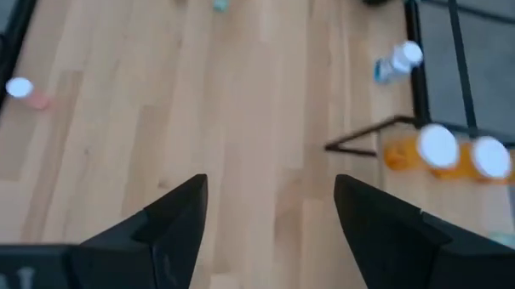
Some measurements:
### To bring the pink bottle @ 20,87 toward the orange bottle @ 425,150, should the gripper drag it rightward in the image?
yes

### If the gripper must move toward the orange bottle @ 425,150, should it shift right or left in the camera image?
right

### With y measured upward from the image's bottom edge, is the y of the orange bottle @ 425,150 greater than the y of the pink bottle @ 20,87?
no

### If this photo were printed on thin paper, held up to a light and viewed from the back, on which side would the pink bottle @ 20,87 be: left or right?
right

